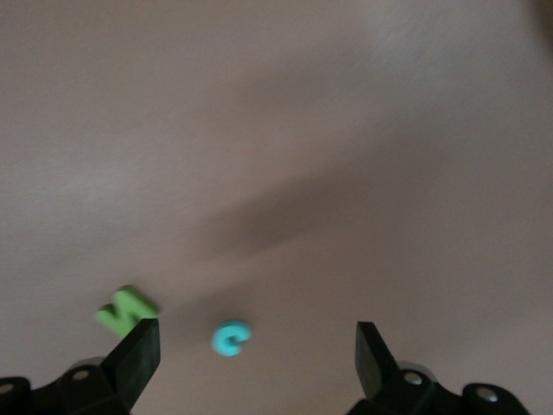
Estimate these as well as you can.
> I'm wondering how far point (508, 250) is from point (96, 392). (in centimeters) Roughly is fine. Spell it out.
thirty centimetres
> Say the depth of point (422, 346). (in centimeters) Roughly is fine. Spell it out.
twenty-nine centimetres
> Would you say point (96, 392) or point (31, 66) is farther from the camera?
point (31, 66)
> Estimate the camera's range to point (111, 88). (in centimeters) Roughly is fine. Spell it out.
twenty-two centimetres
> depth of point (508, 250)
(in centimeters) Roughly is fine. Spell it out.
twenty-eight centimetres
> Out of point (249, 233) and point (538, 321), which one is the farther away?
point (538, 321)
